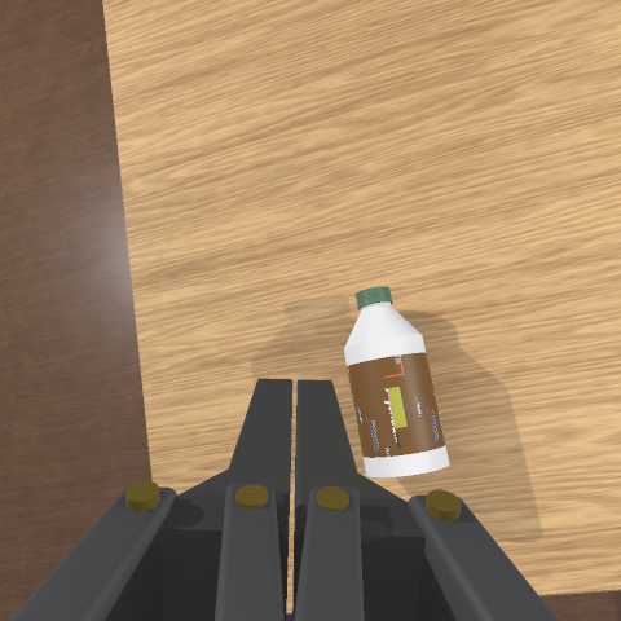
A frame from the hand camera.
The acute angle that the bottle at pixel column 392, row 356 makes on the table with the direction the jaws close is 79°.
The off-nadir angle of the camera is 15°.
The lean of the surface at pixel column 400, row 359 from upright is 67°.
